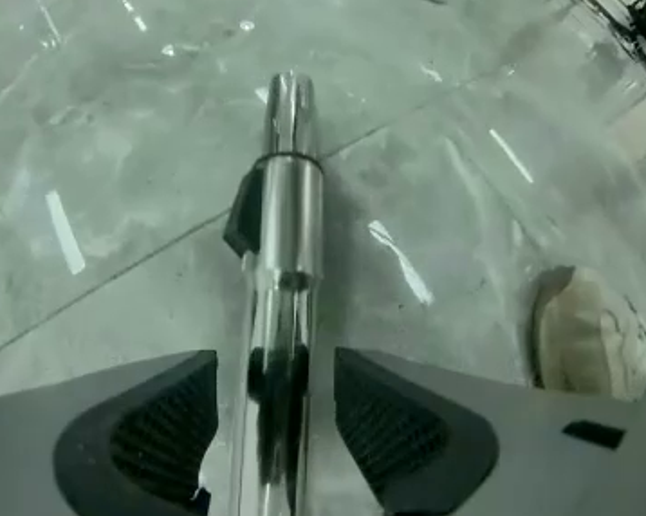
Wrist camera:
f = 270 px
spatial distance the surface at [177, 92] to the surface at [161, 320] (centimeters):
16.5
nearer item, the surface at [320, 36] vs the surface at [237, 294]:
surface at [237, 294]
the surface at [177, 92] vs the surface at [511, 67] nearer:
surface at [177, 92]
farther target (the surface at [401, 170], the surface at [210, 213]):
surface at [401, 170]
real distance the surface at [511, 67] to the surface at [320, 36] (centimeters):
29.8
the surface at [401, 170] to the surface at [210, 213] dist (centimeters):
14.0
